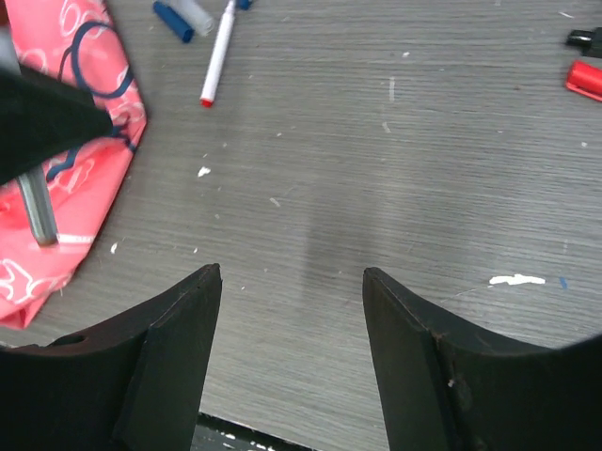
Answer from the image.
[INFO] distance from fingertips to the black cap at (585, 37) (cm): 23
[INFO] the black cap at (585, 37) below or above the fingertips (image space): above
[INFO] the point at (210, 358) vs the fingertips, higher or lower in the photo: lower
